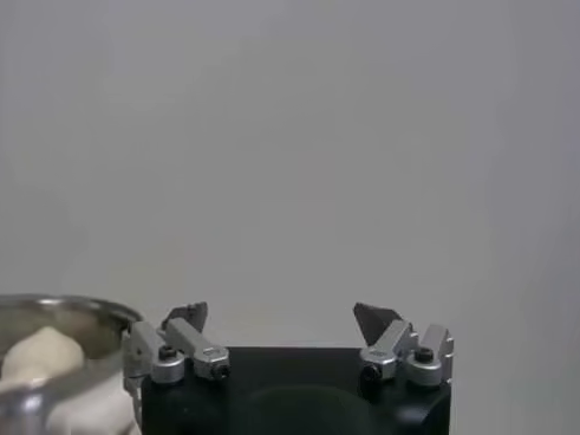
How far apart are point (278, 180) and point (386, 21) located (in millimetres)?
263

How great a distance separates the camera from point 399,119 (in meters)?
0.519

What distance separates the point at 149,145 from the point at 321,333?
415 millimetres

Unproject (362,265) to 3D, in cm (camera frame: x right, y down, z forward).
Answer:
(9.7, 6.5, 53.5)

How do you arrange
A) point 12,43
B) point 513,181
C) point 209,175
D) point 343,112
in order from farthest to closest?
point 12,43
point 209,175
point 343,112
point 513,181

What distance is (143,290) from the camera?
652mm

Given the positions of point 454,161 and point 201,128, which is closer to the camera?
point 454,161

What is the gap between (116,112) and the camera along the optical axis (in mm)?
667

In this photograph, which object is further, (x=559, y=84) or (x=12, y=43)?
(x=12, y=43)

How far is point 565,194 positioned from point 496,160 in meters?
0.085

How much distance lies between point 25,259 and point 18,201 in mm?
119

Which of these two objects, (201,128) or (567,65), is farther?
(201,128)

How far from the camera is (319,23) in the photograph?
1.858 feet

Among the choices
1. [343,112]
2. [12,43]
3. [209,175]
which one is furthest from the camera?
[12,43]

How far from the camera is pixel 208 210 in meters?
0.609

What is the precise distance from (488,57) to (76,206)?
0.703 m

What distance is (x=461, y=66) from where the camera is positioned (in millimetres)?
504

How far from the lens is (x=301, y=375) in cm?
15.0

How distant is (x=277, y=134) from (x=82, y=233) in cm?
41.7

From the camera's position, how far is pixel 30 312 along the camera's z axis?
430mm

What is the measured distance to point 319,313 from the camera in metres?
0.555

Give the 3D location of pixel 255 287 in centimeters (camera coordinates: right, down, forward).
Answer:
(-5.3, 10.7, 58.5)

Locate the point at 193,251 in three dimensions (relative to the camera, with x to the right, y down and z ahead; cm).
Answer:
(-15.8, 5.5, 61.9)
